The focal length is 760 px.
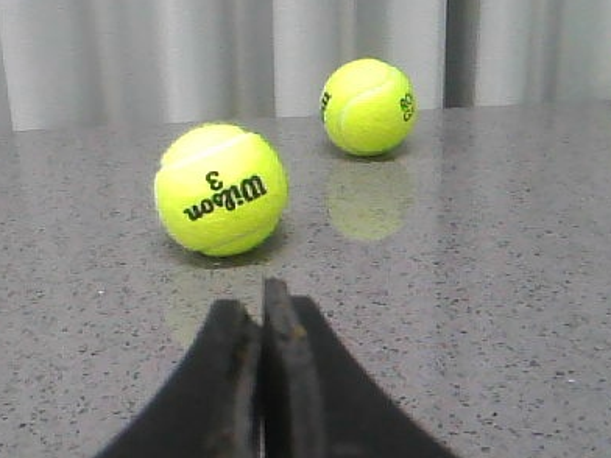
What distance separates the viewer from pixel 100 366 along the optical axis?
1.008 feet

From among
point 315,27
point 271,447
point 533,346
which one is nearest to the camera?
point 271,447

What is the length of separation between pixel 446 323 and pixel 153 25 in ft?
1.358

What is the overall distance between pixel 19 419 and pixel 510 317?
201 millimetres

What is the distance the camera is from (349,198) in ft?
1.554

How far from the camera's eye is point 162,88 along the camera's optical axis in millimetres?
654

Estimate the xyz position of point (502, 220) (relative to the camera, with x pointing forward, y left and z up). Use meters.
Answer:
(0.432, -0.109, 0.005)

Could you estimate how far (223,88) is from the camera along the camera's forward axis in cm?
67.1

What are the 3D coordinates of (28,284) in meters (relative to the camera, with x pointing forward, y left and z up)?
(0.375, 0.137, -0.027)

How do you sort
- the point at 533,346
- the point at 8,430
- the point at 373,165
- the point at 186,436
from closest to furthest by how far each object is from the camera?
1. the point at 186,436
2. the point at 8,430
3. the point at 533,346
4. the point at 373,165

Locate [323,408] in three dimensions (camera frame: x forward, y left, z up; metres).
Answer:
(0.082, -0.002, -0.019)

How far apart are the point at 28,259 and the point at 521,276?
9.87 inches

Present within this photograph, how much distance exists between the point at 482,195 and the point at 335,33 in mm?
250

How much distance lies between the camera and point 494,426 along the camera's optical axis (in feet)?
0.884

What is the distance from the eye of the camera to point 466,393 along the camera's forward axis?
0.939 feet

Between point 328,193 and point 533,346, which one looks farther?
point 328,193

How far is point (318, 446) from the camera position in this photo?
0.076m

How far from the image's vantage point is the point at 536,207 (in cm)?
44.8

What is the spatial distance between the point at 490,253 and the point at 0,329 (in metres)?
0.237

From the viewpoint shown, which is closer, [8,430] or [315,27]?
[8,430]

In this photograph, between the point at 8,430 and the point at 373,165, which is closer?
the point at 8,430

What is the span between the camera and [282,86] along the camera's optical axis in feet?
2.137
